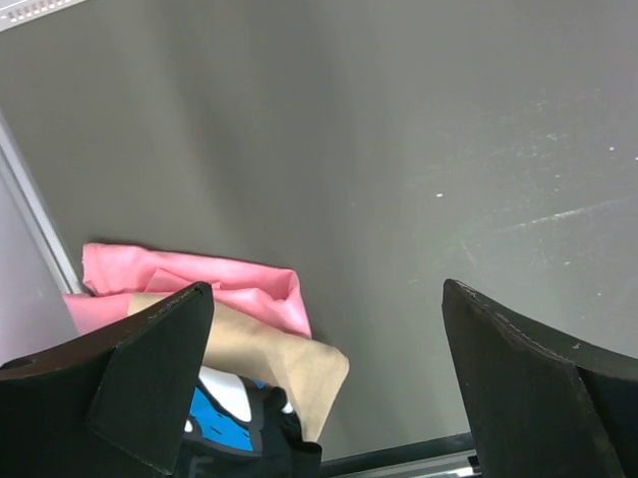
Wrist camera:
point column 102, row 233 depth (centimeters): 34.0
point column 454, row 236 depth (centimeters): 31.9
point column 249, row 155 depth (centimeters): 31.4
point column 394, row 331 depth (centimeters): 34.5
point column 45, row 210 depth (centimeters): 33.8
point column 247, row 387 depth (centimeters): 26.7
